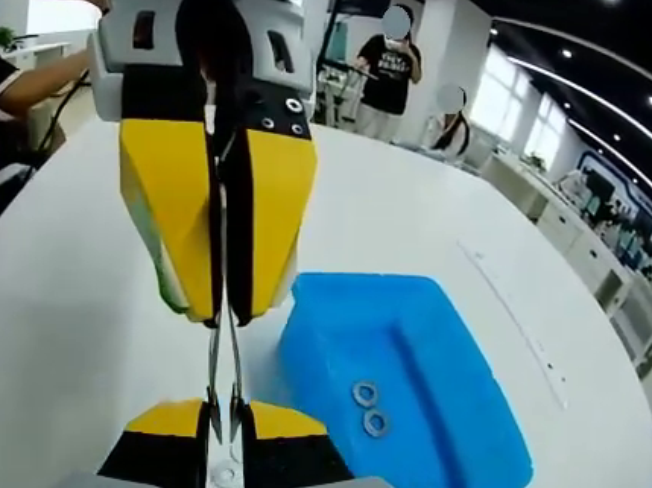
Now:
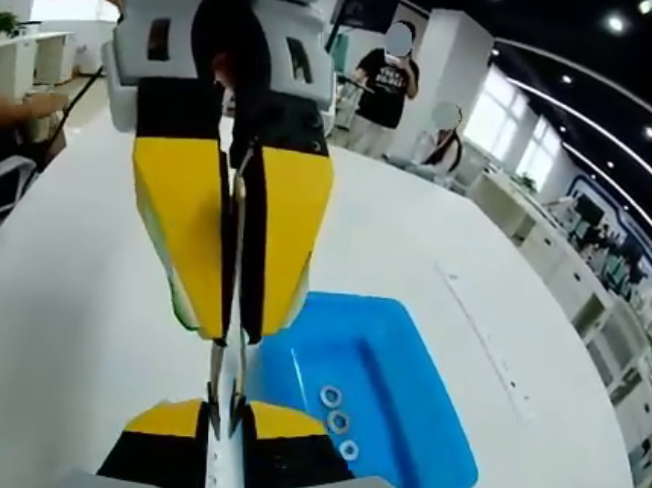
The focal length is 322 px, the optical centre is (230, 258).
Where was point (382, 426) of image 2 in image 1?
[424, 419]
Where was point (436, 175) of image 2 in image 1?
[446, 159]
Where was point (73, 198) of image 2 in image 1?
[72, 192]
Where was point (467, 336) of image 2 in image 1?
[500, 316]
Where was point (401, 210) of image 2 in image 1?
[419, 190]
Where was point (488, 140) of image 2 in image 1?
[494, 121]
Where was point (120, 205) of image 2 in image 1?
[122, 197]
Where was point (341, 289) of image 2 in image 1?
[366, 271]
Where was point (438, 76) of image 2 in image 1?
[440, 59]
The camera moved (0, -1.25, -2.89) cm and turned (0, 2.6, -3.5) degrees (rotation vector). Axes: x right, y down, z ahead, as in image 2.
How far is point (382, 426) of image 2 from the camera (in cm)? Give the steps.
In image 1: (424, 419)
Lens distortion: too large to triangulate
Depth by eye ~ 20.3 cm
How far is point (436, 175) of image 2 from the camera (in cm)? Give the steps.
In image 1: (446, 159)
Lens distortion: too large to triangulate
Depth by eye ~ 211.0 cm
